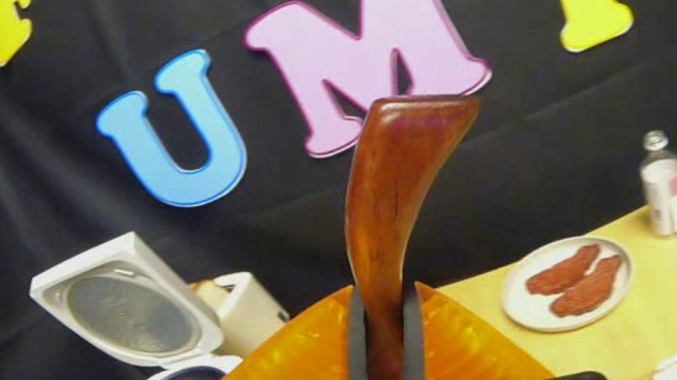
Question: Point (512, 212) is how far from the camera? (in millimeters) No need to be exact.
Answer: 734 millimeters.

Question: Distance between point (482, 307) and point (411, 67) please
(in millimeters) No need to be exact.
Answer: 480 millimeters.

Question: How far does the camera sit from the small bottle at (663, 184)? (in millimeters) No need to be exact.
Answer: 419 millimeters.

Question: Guess how far point (290, 91) is from the lens. (in millimeters) No need to be exact.
Answer: 704 millimeters.

